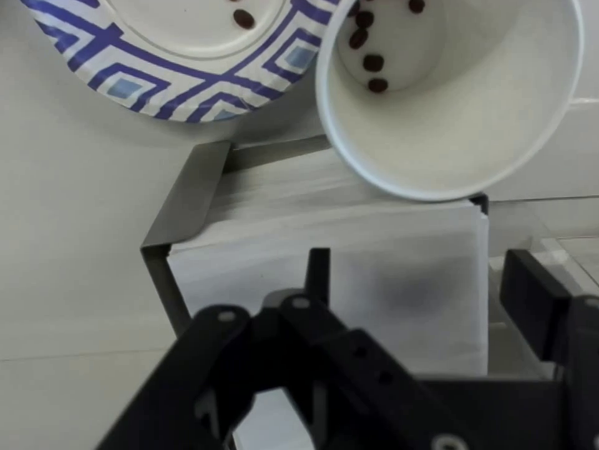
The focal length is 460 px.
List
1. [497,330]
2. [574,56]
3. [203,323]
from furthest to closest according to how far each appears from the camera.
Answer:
[497,330] > [574,56] > [203,323]

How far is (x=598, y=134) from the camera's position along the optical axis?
0.28m

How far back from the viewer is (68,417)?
31.6 centimetres

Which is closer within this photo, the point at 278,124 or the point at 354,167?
the point at 354,167

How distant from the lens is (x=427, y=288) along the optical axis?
0.19 metres

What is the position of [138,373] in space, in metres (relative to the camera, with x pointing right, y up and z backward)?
(-0.117, -0.108, -0.343)

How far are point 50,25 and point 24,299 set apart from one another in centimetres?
20.6

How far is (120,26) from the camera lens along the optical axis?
24.4 centimetres

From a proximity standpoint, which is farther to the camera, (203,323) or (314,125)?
(314,125)

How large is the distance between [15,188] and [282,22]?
19.4 cm

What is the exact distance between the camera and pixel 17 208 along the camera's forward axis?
303mm

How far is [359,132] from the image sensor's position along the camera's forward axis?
7.62 inches

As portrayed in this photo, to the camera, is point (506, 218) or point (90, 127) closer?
point (90, 127)

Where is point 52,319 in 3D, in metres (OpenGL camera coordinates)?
(-0.179, -0.069, -0.347)

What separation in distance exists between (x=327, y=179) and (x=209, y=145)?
0.270 ft

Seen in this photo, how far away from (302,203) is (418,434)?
0.15 m

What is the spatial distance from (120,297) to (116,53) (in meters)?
0.17

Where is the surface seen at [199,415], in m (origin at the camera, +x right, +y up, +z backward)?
(-0.019, -0.036, -0.087)

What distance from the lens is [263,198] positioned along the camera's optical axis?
232mm

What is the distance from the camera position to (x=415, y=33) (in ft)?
0.79

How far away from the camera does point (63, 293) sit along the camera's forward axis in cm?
33.6

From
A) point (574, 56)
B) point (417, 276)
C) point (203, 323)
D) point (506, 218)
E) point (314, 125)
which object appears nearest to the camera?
point (203, 323)

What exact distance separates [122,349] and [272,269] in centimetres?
22.5
